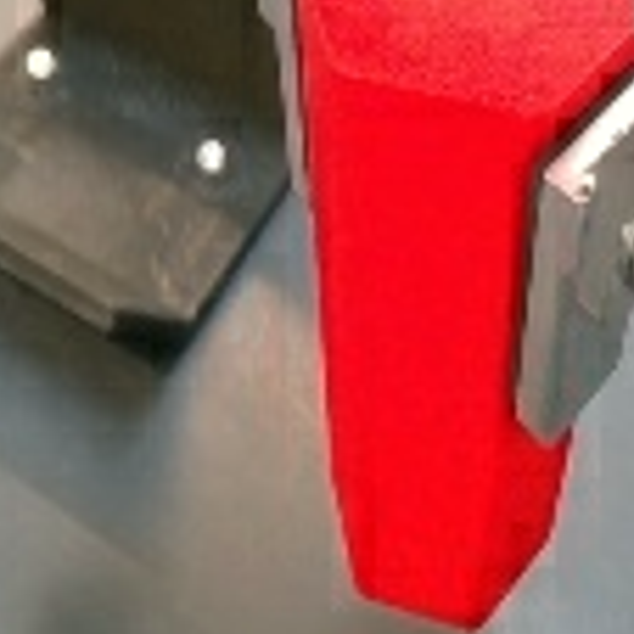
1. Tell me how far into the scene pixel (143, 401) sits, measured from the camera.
27.2cm.
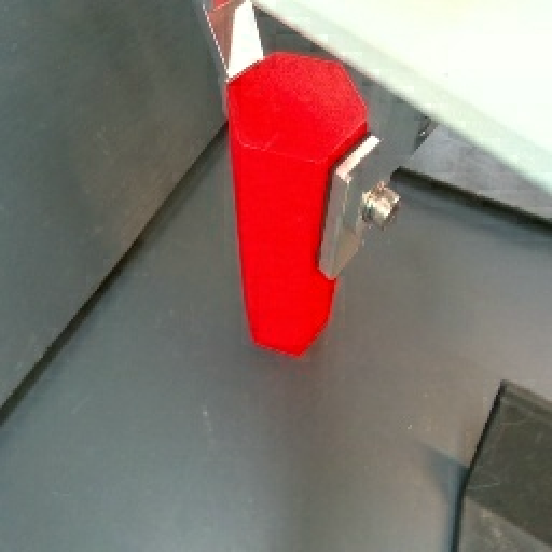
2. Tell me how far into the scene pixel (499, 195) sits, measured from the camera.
21.8cm.
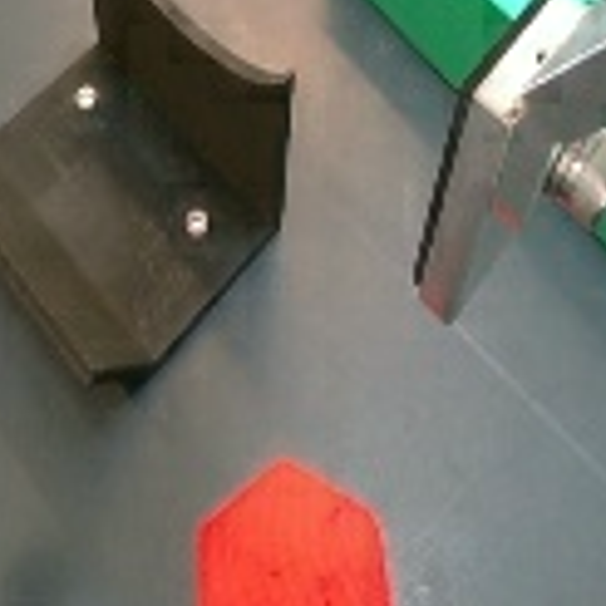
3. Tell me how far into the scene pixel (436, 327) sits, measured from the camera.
33.2cm.
